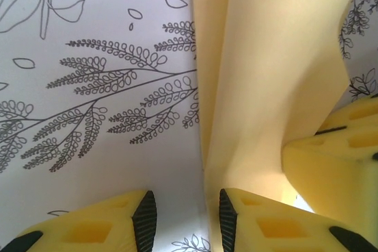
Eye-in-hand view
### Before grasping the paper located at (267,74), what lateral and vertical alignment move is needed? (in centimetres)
Right: 2.7 centimeters / up: 4.1 centimeters

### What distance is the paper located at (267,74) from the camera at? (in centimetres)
8.8 centimeters

